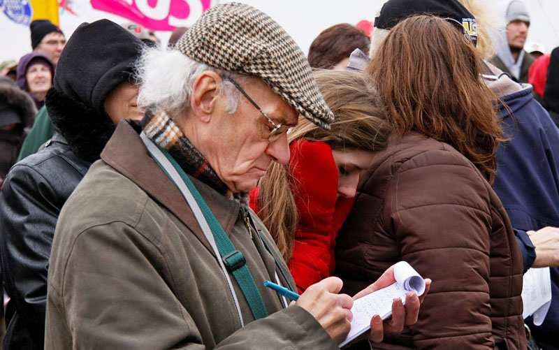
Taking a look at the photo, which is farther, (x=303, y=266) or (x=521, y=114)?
(x=521, y=114)

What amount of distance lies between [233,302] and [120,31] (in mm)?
1632

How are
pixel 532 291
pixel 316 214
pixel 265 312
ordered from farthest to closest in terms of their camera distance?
pixel 532 291 → pixel 316 214 → pixel 265 312

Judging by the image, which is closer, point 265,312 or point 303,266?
point 265,312

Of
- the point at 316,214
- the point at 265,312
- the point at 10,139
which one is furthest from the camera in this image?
the point at 10,139

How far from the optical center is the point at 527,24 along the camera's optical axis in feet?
22.3

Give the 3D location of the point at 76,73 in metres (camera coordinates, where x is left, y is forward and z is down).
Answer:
(0.84, 2.58, -0.42)

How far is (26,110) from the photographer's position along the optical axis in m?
4.71

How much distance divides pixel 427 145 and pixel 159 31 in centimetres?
429

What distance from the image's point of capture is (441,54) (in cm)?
222

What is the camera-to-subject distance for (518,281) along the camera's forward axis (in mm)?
2080

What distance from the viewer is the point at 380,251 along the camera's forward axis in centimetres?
203

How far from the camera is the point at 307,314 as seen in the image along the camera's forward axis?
4.79 feet

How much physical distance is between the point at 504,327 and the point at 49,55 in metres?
5.44

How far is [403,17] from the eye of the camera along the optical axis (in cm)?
276

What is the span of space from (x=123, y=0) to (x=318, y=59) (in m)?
2.11

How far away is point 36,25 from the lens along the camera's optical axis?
6.04 metres

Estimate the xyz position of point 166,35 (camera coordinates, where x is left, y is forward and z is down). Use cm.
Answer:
(108, 595, -133)

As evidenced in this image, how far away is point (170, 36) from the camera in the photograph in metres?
5.50

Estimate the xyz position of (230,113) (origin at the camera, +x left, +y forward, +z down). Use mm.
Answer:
(124, 1591, -158)

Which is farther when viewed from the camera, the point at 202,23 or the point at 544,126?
the point at 544,126

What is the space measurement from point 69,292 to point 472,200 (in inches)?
48.4

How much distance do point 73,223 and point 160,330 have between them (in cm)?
30
